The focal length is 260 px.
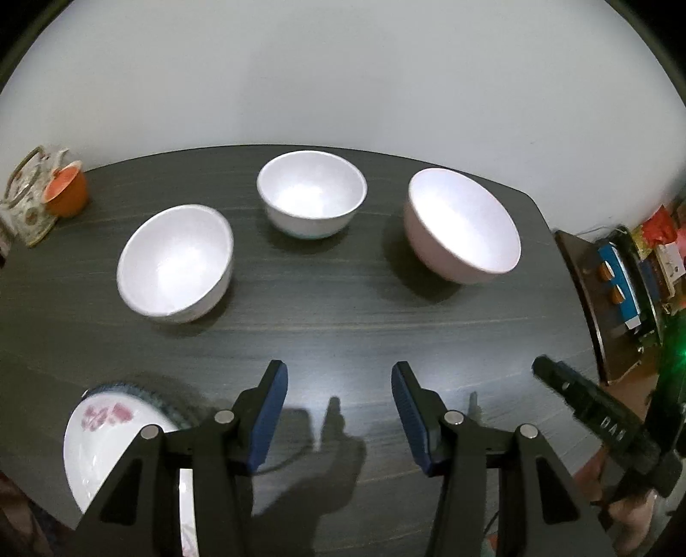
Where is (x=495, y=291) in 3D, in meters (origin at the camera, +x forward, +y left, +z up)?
(0.294, -0.197, 0.006)

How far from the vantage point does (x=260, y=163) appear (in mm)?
324

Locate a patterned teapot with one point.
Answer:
(28, 203)

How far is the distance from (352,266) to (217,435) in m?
0.222

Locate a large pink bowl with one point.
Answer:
(461, 225)

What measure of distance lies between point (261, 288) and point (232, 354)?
0.067m

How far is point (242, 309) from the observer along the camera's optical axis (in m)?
0.234

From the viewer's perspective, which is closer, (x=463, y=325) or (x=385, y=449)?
(x=385, y=449)

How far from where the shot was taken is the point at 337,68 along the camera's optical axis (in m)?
0.253

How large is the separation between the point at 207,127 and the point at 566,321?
0.624 metres

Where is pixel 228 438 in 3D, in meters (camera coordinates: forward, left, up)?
(0.068, 0.033, -0.044)

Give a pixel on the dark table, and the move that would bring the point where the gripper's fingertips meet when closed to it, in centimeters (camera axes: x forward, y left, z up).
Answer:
[343,300], offset (12.3, -0.5, 3.1)

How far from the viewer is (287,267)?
0.259 meters

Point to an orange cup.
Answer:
[66, 190]

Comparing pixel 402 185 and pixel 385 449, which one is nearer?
pixel 385 449

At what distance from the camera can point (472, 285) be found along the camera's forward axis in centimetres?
28.9

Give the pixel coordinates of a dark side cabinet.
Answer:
(600, 291)

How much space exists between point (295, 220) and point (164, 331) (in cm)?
16.0

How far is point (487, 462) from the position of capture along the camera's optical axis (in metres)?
0.062

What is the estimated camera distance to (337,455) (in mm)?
193

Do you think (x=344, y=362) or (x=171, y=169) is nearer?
(x=344, y=362)

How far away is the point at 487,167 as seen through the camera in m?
0.407

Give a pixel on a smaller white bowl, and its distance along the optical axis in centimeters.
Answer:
[311,199], 28.2 centimeters
